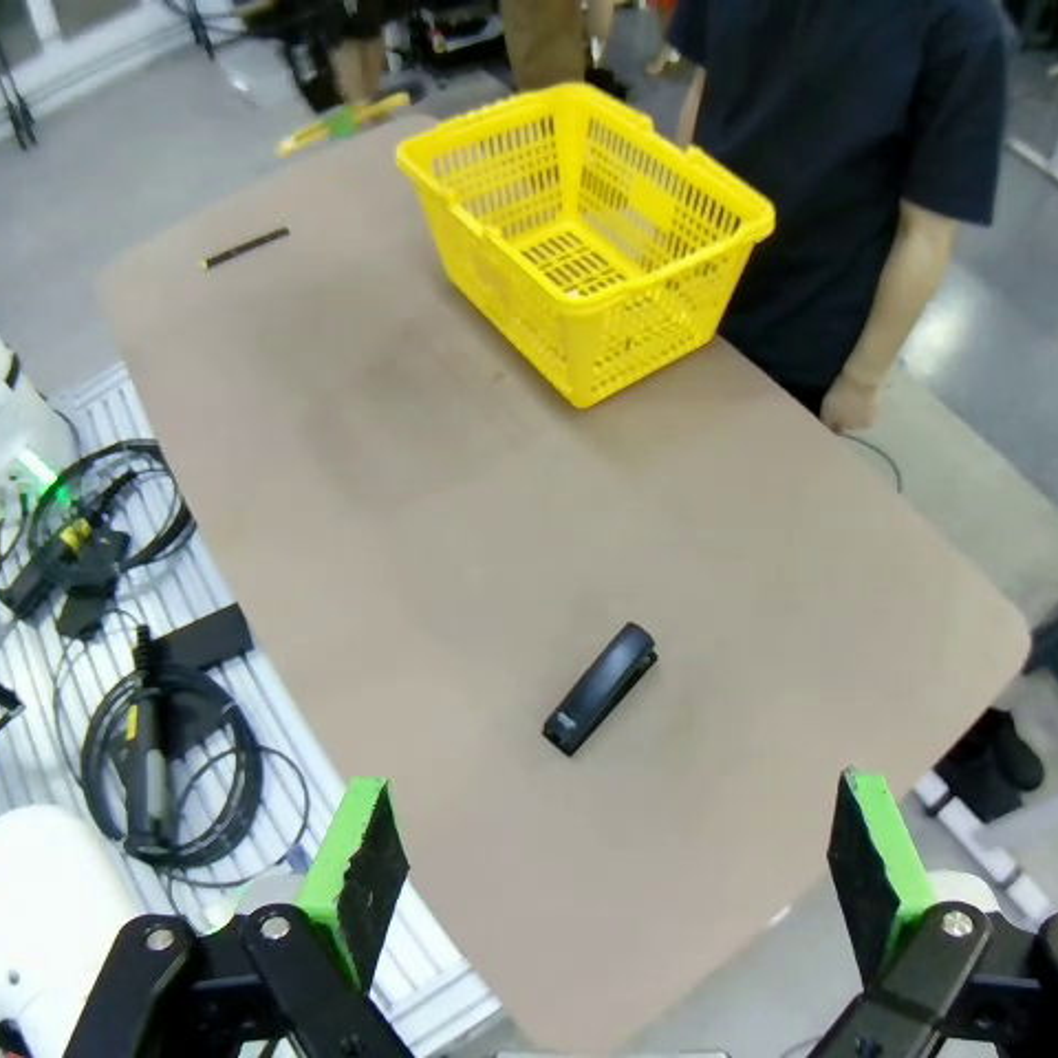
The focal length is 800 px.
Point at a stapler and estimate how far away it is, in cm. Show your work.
Pixel: (602, 691)
Edge pixels: (552, 744), (649, 633)
Size in the image = sqrt((649 - 552)^2 + (744 - 633)^2) = 147 px
Physical size ≈ 11.9 cm
Depth = focal length * physical size / size in the image = 800 * 11.9 / 147 = 64.8 cm
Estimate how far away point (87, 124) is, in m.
2.856
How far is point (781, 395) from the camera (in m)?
0.852
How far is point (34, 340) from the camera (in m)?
2.119
